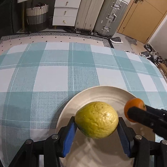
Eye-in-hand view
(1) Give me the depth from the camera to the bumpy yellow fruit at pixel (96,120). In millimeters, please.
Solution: About 92 mm.
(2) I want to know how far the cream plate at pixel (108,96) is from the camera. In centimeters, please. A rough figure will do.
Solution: About 19 cm.
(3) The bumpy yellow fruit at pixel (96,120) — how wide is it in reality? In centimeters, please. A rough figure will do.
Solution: About 5 cm.
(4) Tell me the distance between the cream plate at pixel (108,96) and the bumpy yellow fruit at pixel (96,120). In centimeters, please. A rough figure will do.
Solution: About 10 cm.
